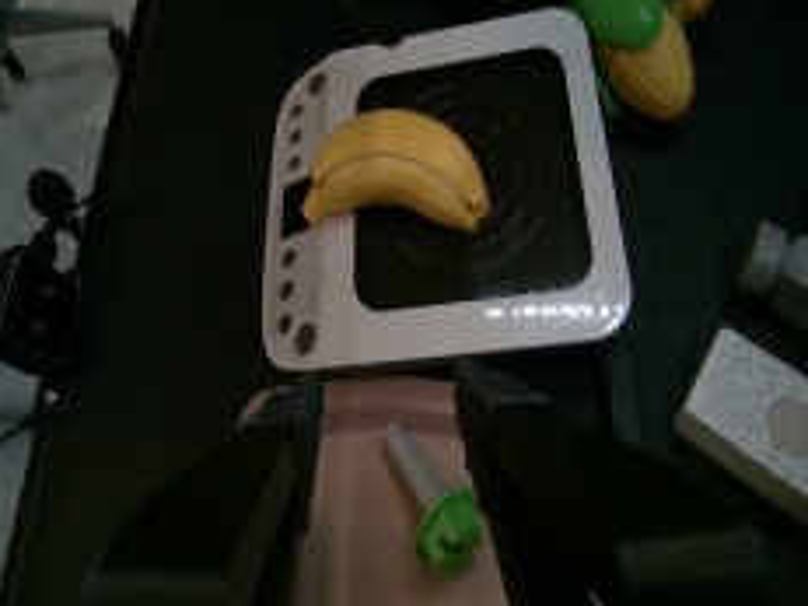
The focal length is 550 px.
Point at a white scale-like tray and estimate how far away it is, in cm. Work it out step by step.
Position in the image: (316, 317)
Edges: (269, 213), (606, 171)
Span in the image = sqrt((606 - 269)^2 + (213 - 171)^2) = 340 px
Actual span ≈ 18.4 cm
Depth = focal length * actual span / span in the image = 550 * 18.4 / 340 = 29.8 cm
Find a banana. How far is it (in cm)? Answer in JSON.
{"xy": [386, 155], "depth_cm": 27.8}
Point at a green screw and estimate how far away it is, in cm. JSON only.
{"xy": [449, 534], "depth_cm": 23.3}
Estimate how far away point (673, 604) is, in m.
0.070
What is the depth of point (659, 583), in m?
0.071
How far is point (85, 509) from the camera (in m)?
0.303
